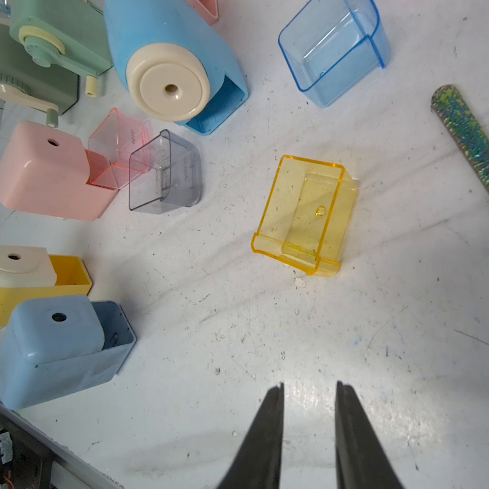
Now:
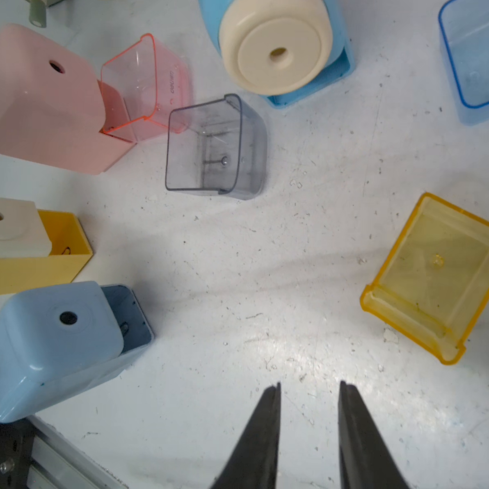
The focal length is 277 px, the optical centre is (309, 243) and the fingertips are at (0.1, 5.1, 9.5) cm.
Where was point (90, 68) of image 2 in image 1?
[80, 141]
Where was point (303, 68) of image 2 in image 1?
[195, 97]
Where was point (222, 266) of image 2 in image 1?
[180, 264]
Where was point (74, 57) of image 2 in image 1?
[67, 135]
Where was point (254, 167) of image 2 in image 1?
[194, 182]
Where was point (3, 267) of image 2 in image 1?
[19, 295]
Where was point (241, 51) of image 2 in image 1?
[142, 92]
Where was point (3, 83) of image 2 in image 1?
[17, 159]
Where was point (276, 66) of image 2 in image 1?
[174, 98]
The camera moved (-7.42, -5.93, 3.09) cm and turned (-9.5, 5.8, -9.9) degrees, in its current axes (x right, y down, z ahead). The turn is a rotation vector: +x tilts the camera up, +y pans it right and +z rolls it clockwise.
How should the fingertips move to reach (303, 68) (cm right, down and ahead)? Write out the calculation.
In image 1: (195, 97)
Lens distortion: small
With the camera's turn undone = (195, 97) rotated by (9.5, -5.8, 9.9) degrees = (181, -1)
Disparity in x = 181 - 303 = -122 px
Pixels from centre = 181 - 309 = -128 px
Depth = (focal length · move right - pixels from centre · move ahead) / disparity = (277 · (-7.42) - (-128) · 3.09) / (-122) = (-2055.34 - (-395.52)) / (-122) = -1659.82 / (-122) = 13.6 cm
Right of the camera ≈ -0.3 cm
Down from the camera ≈ -8.0 cm
From the fingertips = (right, down, depth) - fingertips = (-0.3, -8.0, 13.6) - (0.1, 5.1, 9.5) = (-0.4, -13.1, 4.1) cm
Is that point where the fingertips would close? no
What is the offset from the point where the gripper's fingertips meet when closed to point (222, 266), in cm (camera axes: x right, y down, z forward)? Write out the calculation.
In image 1: (180, 264)
Lens distortion: small
With the camera's turn undone = (180, 264) rotated by (9.5, -5.8, 9.9) degrees = (145, 192)
Disparity in x = 145 - 222 = -77 px
Pixels from centre = 145 - 309 = -164 px
Depth = (focal length · move right - pixels from centre · move ahead) / disparity = (277 · (-7.42) - (-164) · 3.09) / (-77) = (-2055.34 - (-506.76)) / (-77) = -1548.58 / (-77) = 20.1 cm
Right of the camera ≈ -6.3 cm
Down from the camera ≈ 1.5 cm
From the fingertips = (right, down, depth) - fingertips = (-6.3, 1.5, 20.1) - (0.1, 5.1, 9.5) = (-6.4, -3.6, 10.6) cm
Is that point where the fingertips would close? no
